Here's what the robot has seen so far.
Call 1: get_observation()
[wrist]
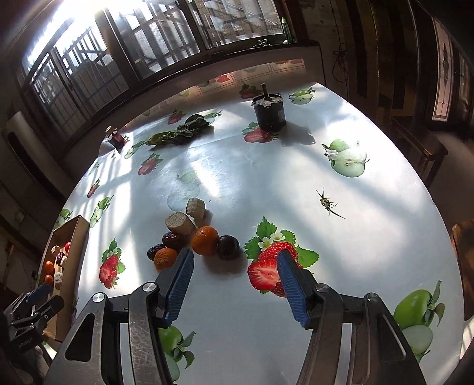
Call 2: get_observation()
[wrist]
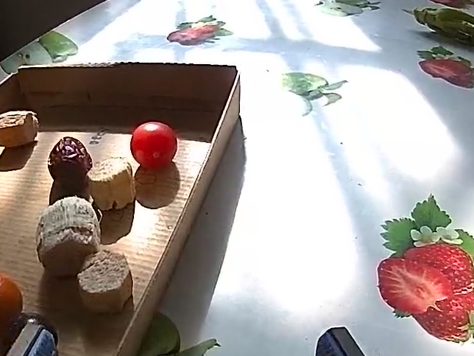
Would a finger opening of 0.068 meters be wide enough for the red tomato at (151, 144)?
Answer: Yes.
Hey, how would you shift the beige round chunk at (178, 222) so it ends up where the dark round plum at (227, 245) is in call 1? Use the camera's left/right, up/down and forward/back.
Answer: Right: 0.064 meters; down: 0.020 meters; back: 0.037 meters.
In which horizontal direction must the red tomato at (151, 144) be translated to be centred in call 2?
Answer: Right.
